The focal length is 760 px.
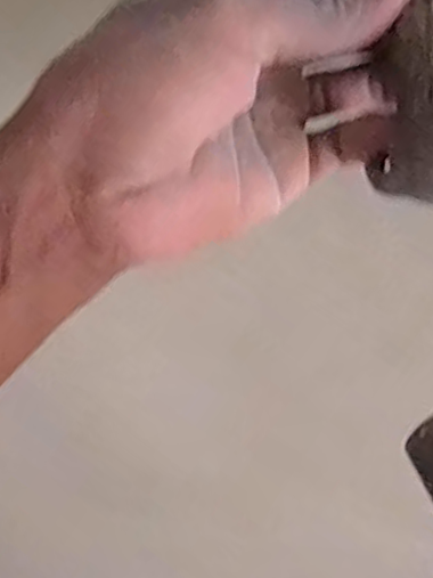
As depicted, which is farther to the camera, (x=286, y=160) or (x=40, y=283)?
(x=286, y=160)

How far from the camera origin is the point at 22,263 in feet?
0.69

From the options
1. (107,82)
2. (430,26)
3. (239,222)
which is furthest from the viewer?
(239,222)

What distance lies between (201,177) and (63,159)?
0.04m

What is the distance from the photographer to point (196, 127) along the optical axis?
0.20m

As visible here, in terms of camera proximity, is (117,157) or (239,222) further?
(239,222)

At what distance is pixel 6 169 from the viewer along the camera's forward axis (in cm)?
19.7

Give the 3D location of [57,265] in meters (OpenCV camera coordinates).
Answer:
(-0.044, -0.007, 0.209)

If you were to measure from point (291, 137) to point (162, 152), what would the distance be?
0.196 ft

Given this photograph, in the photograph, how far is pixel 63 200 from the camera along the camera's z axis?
0.20 meters

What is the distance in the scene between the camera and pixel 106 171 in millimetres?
194

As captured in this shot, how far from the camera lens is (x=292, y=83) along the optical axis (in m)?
0.24

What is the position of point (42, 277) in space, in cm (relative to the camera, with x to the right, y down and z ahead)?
(-4.9, -0.3, 21.2)

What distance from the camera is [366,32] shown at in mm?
209

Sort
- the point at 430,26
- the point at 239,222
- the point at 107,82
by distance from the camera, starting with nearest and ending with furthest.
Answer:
the point at 107,82, the point at 430,26, the point at 239,222

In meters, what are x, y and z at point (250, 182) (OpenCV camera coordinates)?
(0.010, -0.032, 0.229)

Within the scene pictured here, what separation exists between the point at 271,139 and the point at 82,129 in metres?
0.07

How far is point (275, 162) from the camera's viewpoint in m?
0.24

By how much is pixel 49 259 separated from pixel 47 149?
0.104 feet

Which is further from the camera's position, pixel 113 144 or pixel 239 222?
pixel 239 222

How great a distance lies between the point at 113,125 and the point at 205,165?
3.6cm

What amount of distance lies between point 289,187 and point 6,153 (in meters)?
0.09

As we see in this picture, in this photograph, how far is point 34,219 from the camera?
203mm
